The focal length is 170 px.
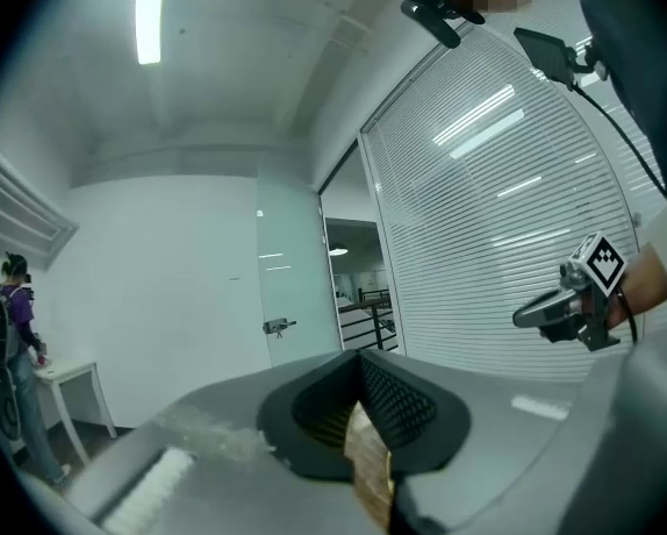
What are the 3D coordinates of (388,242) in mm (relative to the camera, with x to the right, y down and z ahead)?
(333, -151, 1020)

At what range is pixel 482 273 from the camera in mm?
577

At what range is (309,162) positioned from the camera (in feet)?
6.57

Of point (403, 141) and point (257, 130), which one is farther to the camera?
point (257, 130)

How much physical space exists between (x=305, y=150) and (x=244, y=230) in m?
1.46

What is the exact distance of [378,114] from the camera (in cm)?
94.7

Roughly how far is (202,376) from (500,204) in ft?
7.36

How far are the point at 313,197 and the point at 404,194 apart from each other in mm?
1161

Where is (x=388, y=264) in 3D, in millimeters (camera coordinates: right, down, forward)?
(333, -16, 1027)

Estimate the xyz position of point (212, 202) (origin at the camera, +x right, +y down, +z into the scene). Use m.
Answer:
(-1.199, -0.613, 1.492)

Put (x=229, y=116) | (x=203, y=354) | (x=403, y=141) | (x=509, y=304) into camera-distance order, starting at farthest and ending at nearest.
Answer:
(x=229, y=116) → (x=203, y=354) → (x=403, y=141) → (x=509, y=304)

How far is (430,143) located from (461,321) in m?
0.89

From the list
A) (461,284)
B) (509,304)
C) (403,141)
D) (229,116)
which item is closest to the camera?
(509,304)

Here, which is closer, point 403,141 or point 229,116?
point 403,141

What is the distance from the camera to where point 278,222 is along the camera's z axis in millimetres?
1270

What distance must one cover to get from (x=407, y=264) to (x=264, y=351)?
1.42 meters

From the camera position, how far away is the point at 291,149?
207.4 centimetres

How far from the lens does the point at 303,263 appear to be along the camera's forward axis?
1.46 metres

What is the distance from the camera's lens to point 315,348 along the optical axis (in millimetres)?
1348

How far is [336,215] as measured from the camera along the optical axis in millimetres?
2137

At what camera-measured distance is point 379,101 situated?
86.9 cm

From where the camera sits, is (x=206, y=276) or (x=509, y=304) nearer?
(x=509, y=304)

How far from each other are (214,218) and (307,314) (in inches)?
49.34
